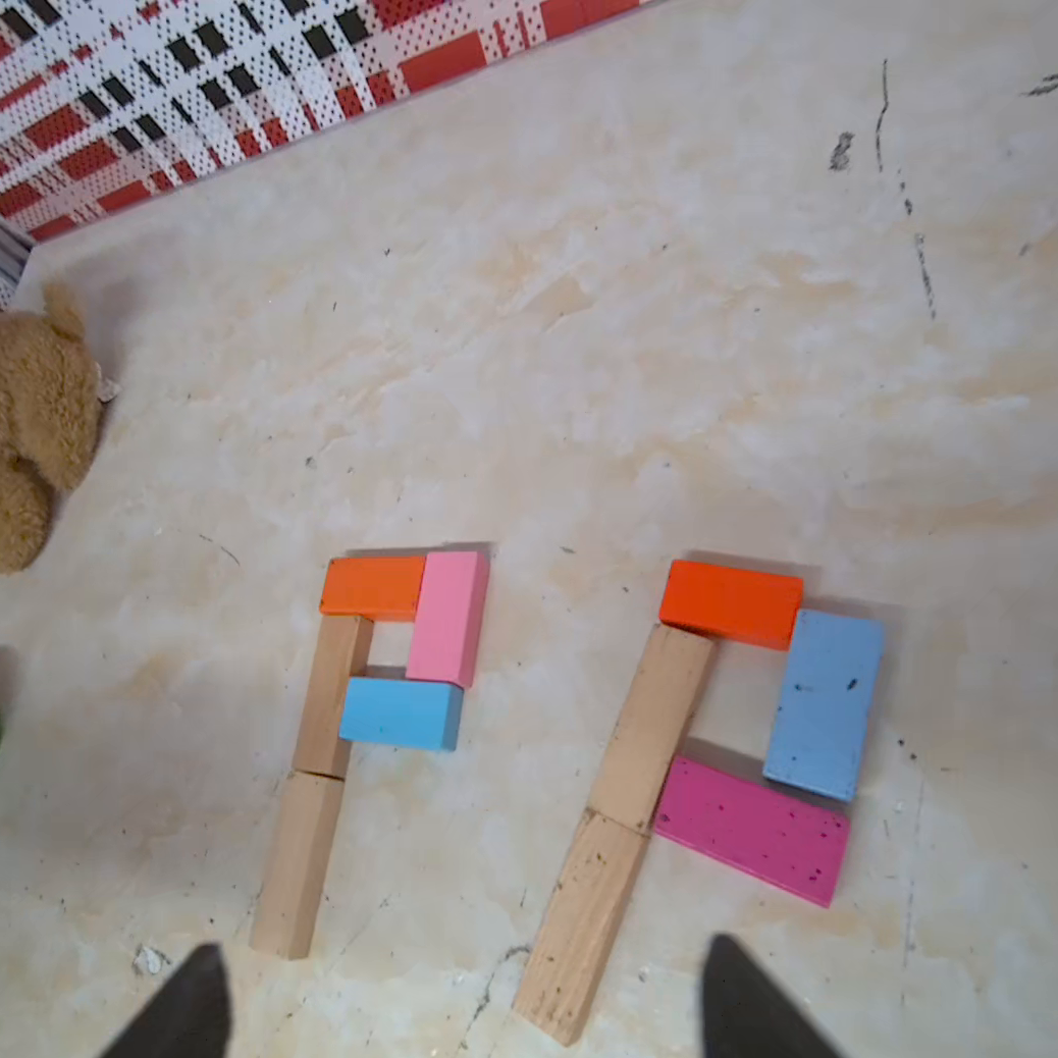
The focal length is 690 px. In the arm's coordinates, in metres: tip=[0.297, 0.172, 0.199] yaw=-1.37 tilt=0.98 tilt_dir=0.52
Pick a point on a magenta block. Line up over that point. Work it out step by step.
Magenta block: at (751, 830)
Where the gripper would land: (668, 970)
Error right in the picture ≈ 0.036 m
Error up in the picture ≈ 0.042 m
Picture right, in the arm's axes = (cos(yaw), sin(yaw)) = (cos(-1.37), sin(-1.37)) = (0.199, -0.980)
Picture up, in the arm's axes = (-sin(yaw), cos(yaw)) = (0.980, 0.199)
Move = error right × picture right + error up × picture up = 0.036 × (0.199, -0.980) + 0.042 × (0.980, 0.199) = (0.048, -0.027) m
Target = tip + move = (0.297, 0.172) + (0.048, -0.027) = (0.345, 0.145) m
Distance to move = √(0.048² + (-0.027)²) = 0.055 m
Already lined up (within 0.02 m)? 0.055 ≥ 0.02, so no
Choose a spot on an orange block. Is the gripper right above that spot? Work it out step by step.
Orange block: at (731, 602)
Where the gripper would land: (668, 970)
Error right in the picture ≈ 0.042 m
Error up in the picture ≈ 0.122 m
Picture right, in the arm's axes = (cos(yaw), sin(yaw)) = (cos(-1.37), sin(-1.37)) = (0.199, -0.980)
Picture up, in the arm's axes = (-sin(yaw), cos(yaw)) = (0.980, 0.199)
Move = error right × picture right + error up × picture up = 0.042 × (0.199, -0.980) + 0.122 × (0.980, 0.199) = (0.128, -0.017) m
Target = tip + move = (0.297, 0.172) + (0.128, -0.017) = (0.425, 0.155) m
Distance to move = √(0.128² + (-0.017)²) = 0.129 m
Lined up (within 0.02 m)? 0.129 ≥ 0.02, so no
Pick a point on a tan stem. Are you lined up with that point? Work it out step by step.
Tan stem: at (617, 817)
Where the gripper would land: (668, 970)
Error right in the picture ≈ -0.010 m
Error up in the picture ≈ 0.049 m
Picture right, in the arm's axes = (cos(yaw), sin(yaw)) = (cos(-1.37), sin(-1.37)) = (0.199, -0.980)
Picture up, in the arm's axes = (-sin(yaw), cos(yaw)) = (0.980, 0.199)
Move = error right × picture right + error up × picture up = -0.010 × (0.199, -0.980) + 0.049 × (0.980, 0.199) = (0.046, 0.020) m
Target = tip + move = (0.297, 0.172) + (0.046, 0.020) = (0.343, 0.192) m
Distance to move = √(0.046² + 0.020²) = 0.050 m
Lined up (within 0.02 m)? 0.050 ≥ 0.02, so no
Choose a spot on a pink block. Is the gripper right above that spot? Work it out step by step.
Pink block: at (450, 616)
Where the gripper would land: (668, 970)
Error right in the picture ≈ -0.080 m
Error up in the picture ≈ 0.138 m
Picture right, in the arm's axes = (cos(yaw), sin(yaw)) = (cos(-1.37), sin(-1.37)) = (0.199, -0.980)
Picture up, in the arm's axes = (-sin(yaw), cos(yaw)) = (0.980, 0.199)
Move = error right × picture right + error up × picture up = -0.080 × (0.199, -0.980) + 0.138 × (0.980, 0.199) = (0.119, 0.106) m
Target = tip + move = (0.297, 0.172) + (0.119, 0.106) = (0.416, 0.278) m
Distance to move = √(0.119² + 0.106²) = 0.159 m
Lined up (within 0.02 m)? 0.159 ≥ 0.02, so no
